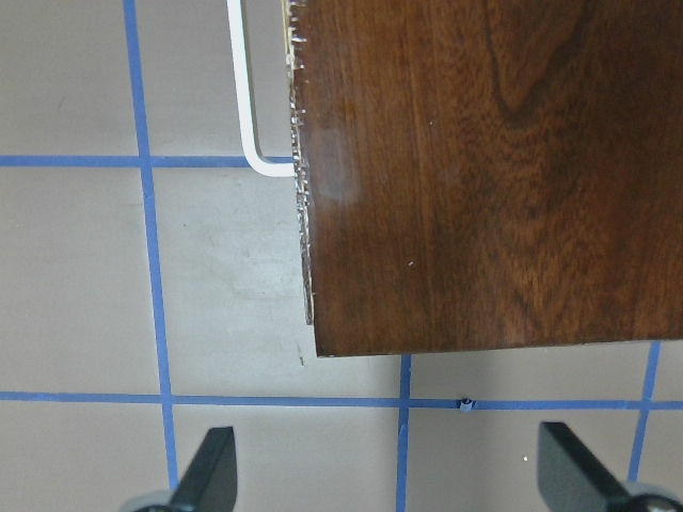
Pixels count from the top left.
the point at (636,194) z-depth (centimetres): 23.0
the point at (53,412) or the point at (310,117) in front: point at (310,117)
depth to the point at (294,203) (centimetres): 45.1
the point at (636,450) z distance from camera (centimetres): 50.6
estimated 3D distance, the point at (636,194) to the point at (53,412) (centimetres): 55.0
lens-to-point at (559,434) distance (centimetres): 13.4
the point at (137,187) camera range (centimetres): 45.1
